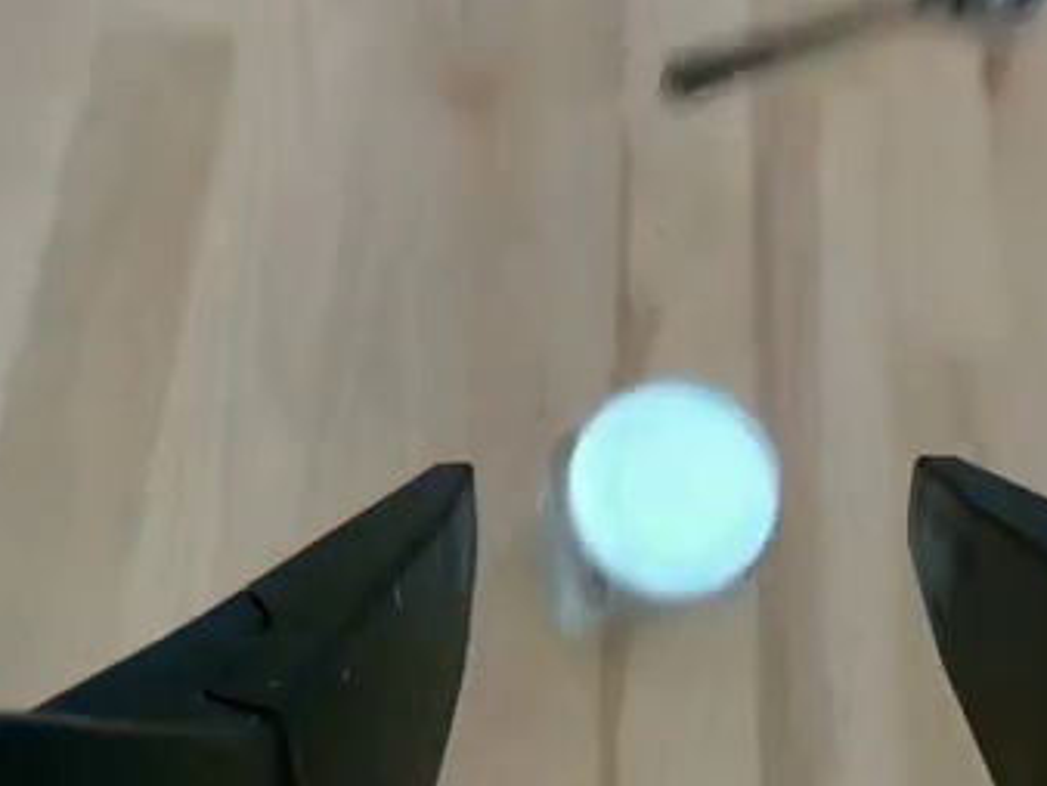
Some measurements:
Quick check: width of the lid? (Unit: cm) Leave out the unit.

4.5

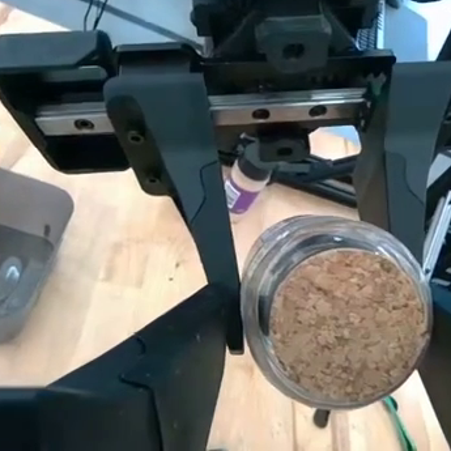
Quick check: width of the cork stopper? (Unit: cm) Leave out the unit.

3.2

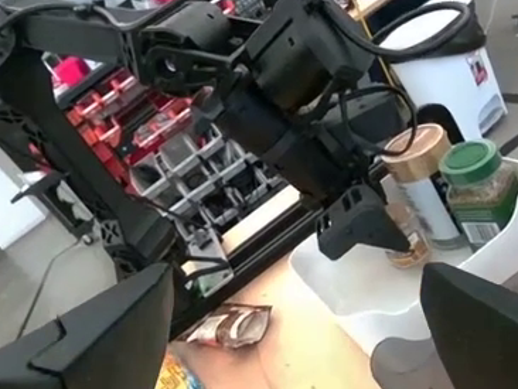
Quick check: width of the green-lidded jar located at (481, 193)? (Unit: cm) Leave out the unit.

5.5

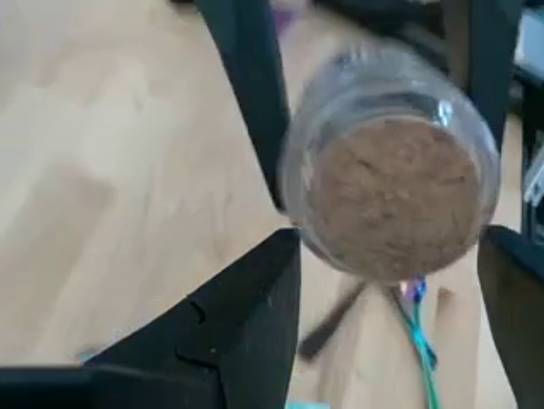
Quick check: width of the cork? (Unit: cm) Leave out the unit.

2.8

